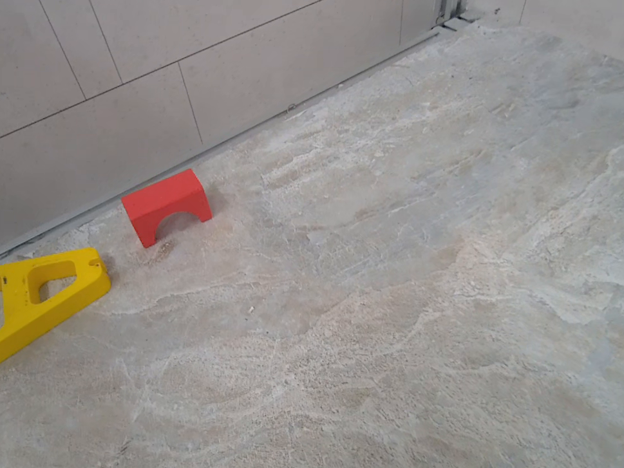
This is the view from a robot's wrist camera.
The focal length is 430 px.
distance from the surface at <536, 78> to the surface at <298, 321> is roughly 35.2cm
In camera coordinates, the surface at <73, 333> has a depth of 29.8cm.
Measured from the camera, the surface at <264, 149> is 42.6cm away.
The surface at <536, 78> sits 46.7cm from the camera.
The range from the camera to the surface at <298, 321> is 29.1cm.
